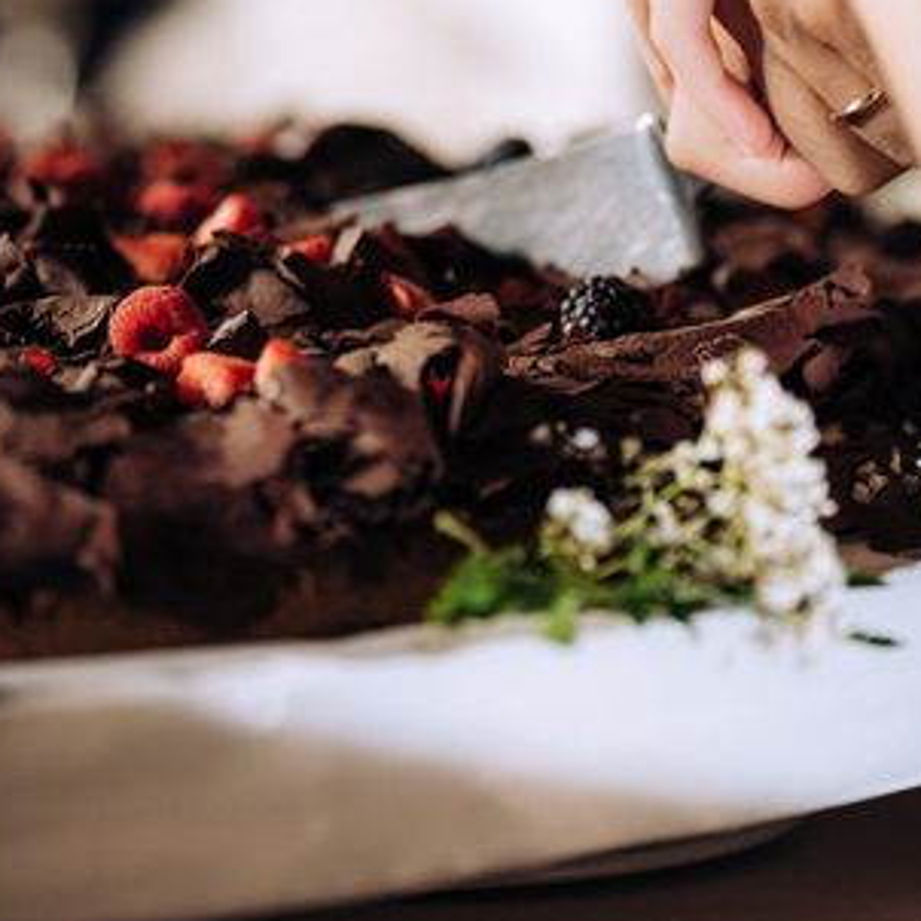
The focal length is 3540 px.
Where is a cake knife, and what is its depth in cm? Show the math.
Location: (562, 205)
Edge pixels: (336, 205), (693, 208)
Apparent size = √((693 - 336)² + (208 - 205)²) = 357 px
True size ≈ 10.8 cm
Depth = focal length · true size / apparent size = 3540 · 10.8 / 357 = 107.1 cm
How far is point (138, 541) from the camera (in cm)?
78.5
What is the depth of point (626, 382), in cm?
89.3
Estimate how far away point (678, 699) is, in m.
0.801
